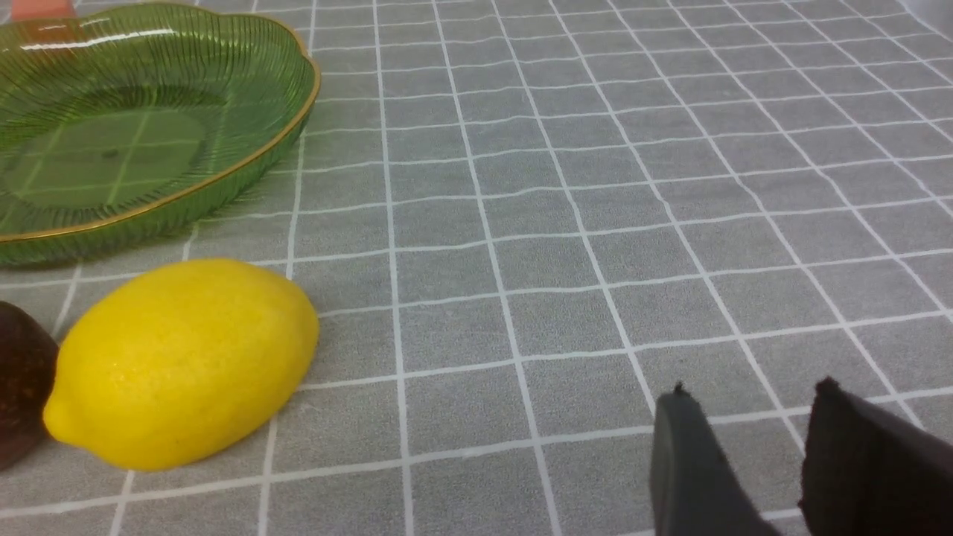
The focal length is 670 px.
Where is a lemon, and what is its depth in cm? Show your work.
Location: (183, 362)
Edge pixels: (129, 281), (226, 446)
Span in pixels = sqrt((226 - 129)**2 + (446 - 281)**2) = 191 px
Actual span ~ 6.5 cm
Distance from the camera = focal length * actual span / span in pixels = 670 * 6.5 / 191 = 22.8 cm
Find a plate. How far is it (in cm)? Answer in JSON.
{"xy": [160, 91], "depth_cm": 44.0}
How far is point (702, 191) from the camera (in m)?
0.366
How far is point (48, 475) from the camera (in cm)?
23.8
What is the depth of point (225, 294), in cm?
23.2
